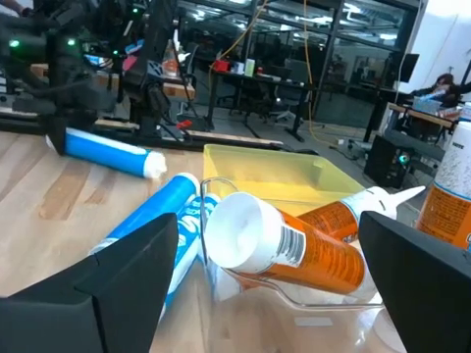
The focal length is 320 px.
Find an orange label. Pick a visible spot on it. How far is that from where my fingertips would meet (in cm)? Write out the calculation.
Where the fingertips would meet: at (276, 227), depth ~ 10.9 cm
Orange label: at (329, 271), depth ~ 22.9 cm
Forward = object depth - fingertip depth = 22.9 - 10.9 = 12.0 cm
Right of the fingertips ~ 5.0 cm
Down from the fingertips ~ 5.2 cm
Total distance = sqrt(forward**2 + right**2 + down**2) = sqrt(12.0**2 + 5.0**2 + 5.2**2) = 14.0 cm
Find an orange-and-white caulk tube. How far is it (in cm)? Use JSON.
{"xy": [336, 219], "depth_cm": 32.8}
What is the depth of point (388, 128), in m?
3.602
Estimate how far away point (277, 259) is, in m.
0.195
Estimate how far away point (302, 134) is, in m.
4.727
